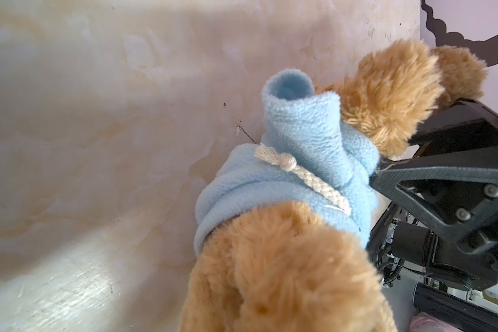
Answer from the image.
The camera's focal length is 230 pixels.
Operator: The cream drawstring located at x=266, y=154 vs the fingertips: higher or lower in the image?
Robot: higher
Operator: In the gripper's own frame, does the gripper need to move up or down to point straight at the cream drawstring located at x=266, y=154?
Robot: up
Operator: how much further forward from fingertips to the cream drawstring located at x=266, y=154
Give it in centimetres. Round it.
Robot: 4 centimeters
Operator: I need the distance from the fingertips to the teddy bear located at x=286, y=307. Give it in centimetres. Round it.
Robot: 4 centimeters
